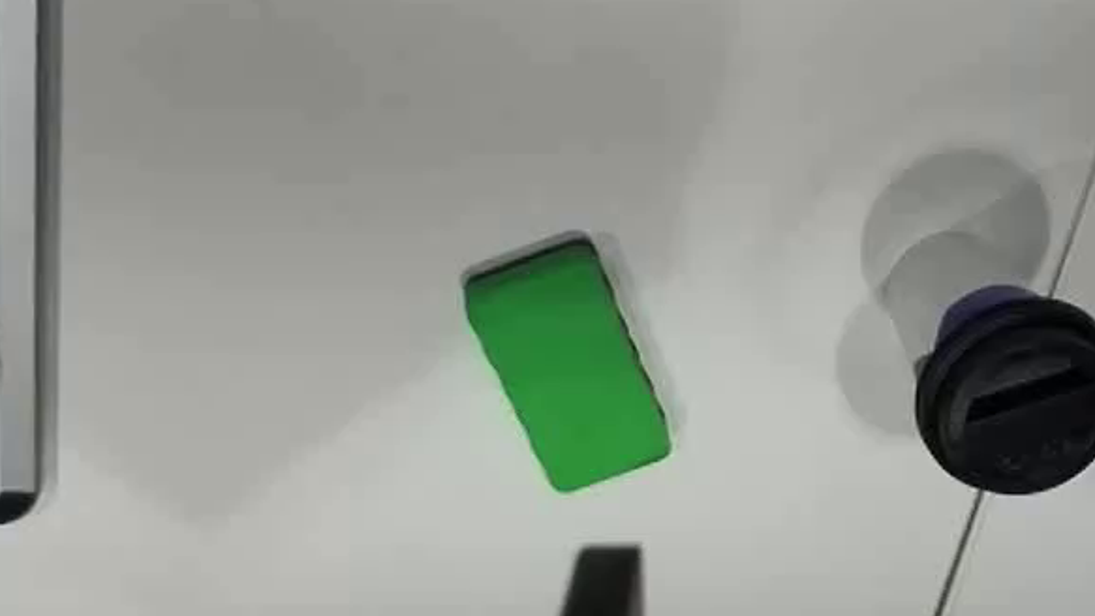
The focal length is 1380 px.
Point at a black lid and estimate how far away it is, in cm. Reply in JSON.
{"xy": [1020, 395], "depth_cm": 50.3}
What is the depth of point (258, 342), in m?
0.55
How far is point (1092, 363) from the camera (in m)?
0.50
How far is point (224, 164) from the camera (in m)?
0.51
